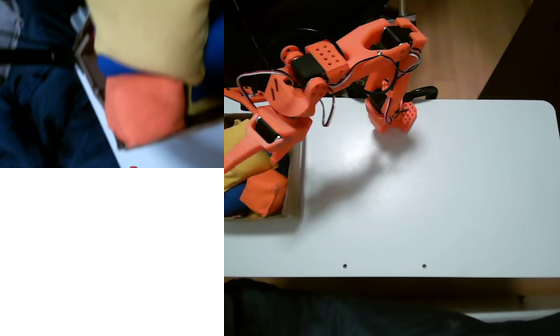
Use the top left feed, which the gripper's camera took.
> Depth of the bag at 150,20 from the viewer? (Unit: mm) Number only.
85
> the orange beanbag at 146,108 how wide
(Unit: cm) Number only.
7
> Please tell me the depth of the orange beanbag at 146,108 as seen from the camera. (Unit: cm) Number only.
12
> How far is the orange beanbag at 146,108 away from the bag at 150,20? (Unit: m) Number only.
0.06
